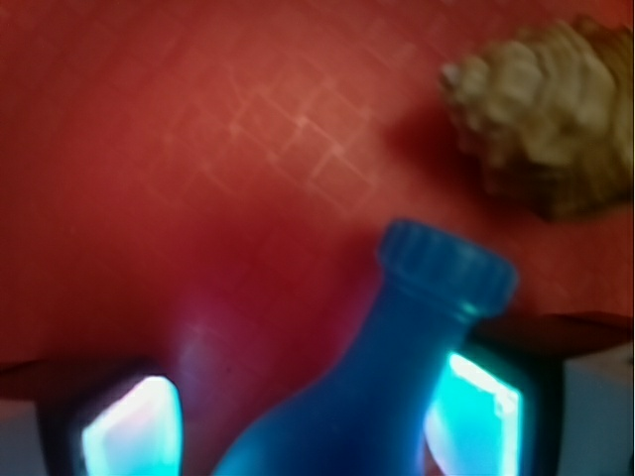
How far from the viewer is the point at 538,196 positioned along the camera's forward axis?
45 mm

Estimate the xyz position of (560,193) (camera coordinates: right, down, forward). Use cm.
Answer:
(3.5, -0.7, 4.2)

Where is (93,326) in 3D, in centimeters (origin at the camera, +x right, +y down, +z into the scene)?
(-3.9, 1.6, 5.9)

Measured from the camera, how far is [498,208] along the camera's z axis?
0.06 meters

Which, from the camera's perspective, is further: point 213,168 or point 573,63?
point 213,168

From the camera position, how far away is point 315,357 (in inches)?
2.48

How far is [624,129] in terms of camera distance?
0.115 ft

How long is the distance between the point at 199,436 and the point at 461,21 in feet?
0.31

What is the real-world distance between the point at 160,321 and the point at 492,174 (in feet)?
0.20

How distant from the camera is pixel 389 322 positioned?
0.06 metres

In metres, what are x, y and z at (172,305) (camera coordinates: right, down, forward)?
(-0.024, 0.012, 0.060)

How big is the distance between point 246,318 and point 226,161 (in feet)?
0.10

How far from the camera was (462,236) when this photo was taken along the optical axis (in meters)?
0.06

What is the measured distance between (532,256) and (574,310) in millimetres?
17

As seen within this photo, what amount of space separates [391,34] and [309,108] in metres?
0.02

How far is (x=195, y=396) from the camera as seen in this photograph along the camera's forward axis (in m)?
0.06

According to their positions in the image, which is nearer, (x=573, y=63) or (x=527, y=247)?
(x=573, y=63)

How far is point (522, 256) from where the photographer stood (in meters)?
0.06

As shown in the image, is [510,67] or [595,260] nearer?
[510,67]

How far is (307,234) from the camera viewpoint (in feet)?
0.20

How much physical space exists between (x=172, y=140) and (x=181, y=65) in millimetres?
13
